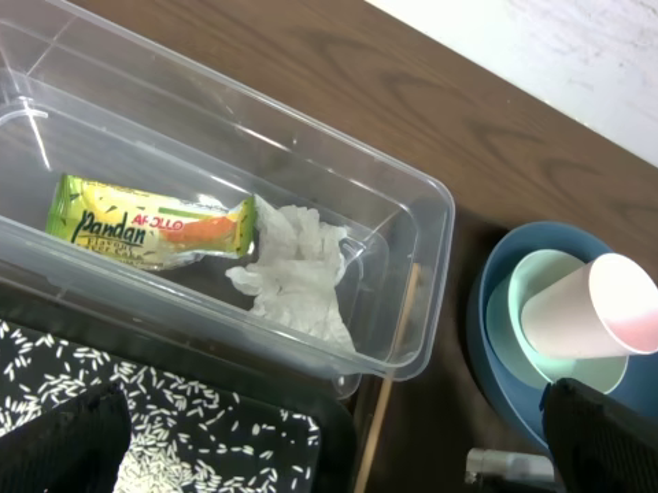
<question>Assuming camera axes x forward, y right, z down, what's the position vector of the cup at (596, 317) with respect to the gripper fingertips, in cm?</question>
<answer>(21.1, 18.3, 1.5)</answer>
